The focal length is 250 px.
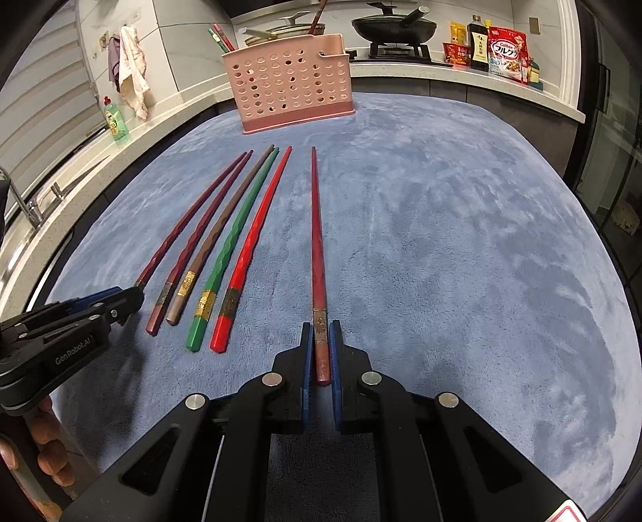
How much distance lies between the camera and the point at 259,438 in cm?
5.0

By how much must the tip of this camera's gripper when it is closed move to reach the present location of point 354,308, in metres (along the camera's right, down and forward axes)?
(0.016, -0.016, 0.002)

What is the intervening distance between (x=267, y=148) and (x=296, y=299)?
0.23m

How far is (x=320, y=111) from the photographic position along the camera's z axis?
331 millimetres

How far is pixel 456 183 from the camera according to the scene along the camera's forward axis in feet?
0.62

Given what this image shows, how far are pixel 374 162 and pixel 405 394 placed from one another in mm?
215

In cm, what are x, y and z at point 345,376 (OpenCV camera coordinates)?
(0.7, 3.6, 7.7)

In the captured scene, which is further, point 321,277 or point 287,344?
point 321,277

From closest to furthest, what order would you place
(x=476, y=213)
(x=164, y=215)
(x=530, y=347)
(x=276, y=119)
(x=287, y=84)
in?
(x=530, y=347) < (x=476, y=213) < (x=164, y=215) < (x=287, y=84) < (x=276, y=119)

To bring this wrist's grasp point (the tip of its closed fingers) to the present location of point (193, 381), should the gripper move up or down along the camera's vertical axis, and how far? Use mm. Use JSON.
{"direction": "down", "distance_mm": 25}

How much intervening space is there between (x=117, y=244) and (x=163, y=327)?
16.1cm

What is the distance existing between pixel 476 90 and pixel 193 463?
0.88 m

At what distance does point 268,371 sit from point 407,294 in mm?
84

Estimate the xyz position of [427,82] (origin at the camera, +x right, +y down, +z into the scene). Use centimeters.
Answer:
(29.9, -53.8, 51.7)

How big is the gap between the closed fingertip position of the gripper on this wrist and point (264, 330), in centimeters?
3.3

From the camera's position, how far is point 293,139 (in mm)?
290

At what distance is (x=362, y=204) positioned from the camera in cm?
18.4

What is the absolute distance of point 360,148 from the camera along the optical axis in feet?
0.81

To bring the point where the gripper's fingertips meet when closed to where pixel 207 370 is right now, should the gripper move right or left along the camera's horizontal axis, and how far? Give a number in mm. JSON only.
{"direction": "left", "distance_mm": 64}

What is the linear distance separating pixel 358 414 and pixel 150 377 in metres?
0.13

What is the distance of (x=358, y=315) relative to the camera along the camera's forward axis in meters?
0.13

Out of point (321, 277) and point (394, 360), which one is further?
point (321, 277)

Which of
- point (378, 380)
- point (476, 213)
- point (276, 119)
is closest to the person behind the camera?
point (378, 380)

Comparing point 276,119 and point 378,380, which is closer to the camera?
point 378,380

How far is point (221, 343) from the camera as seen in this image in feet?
0.40

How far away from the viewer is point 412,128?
279mm

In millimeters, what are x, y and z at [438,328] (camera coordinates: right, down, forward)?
(60, 30, 117)
